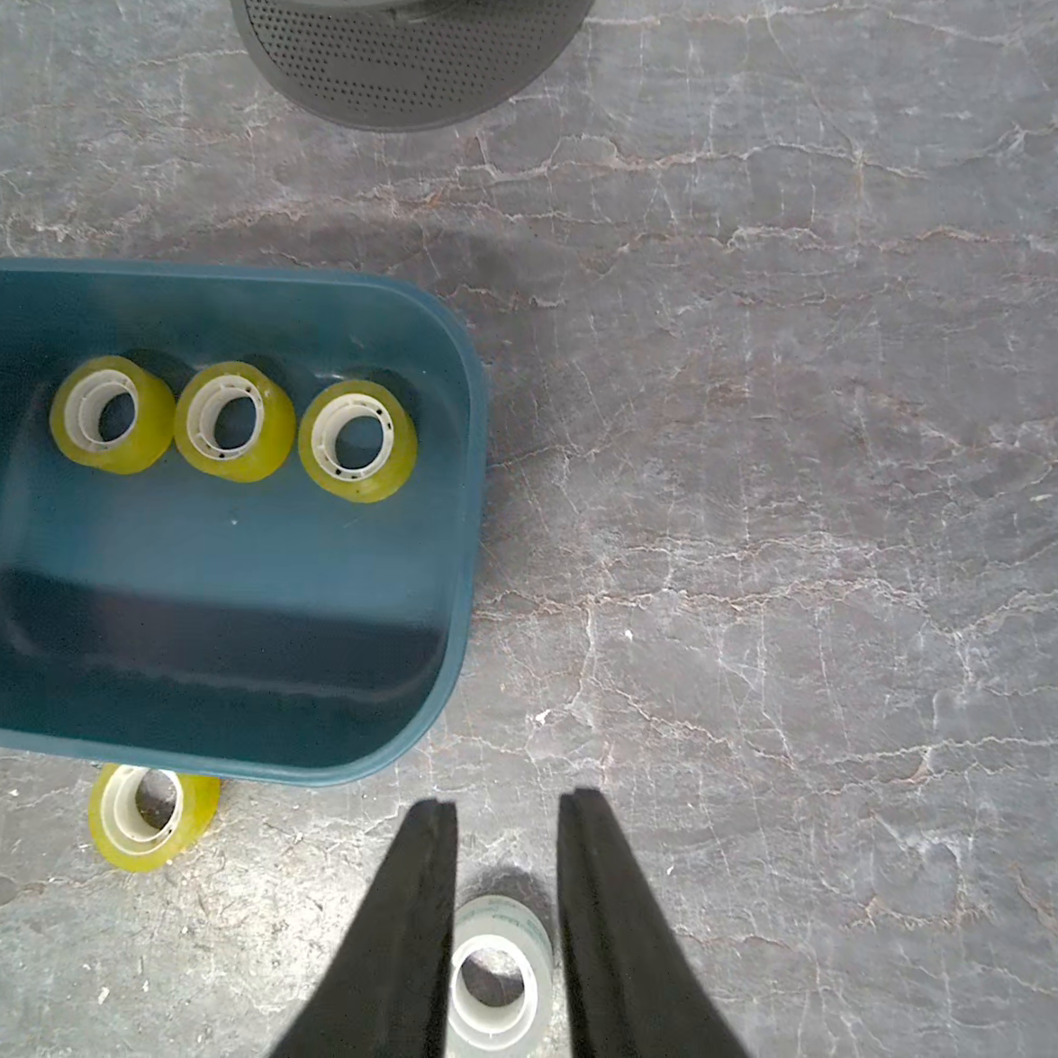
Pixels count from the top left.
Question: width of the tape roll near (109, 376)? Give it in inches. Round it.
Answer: Close to 2 in.

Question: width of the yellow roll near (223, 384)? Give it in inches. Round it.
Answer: Close to 2 in.

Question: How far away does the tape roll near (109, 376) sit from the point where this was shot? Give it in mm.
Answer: Roughly 277 mm from the viewpoint.

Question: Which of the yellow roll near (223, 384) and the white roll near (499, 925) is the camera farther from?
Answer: The more distant is the yellow roll.

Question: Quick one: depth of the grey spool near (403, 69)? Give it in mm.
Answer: Roughly 302 mm.

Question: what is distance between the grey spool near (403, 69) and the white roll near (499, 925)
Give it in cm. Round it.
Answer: Approximately 36 cm.

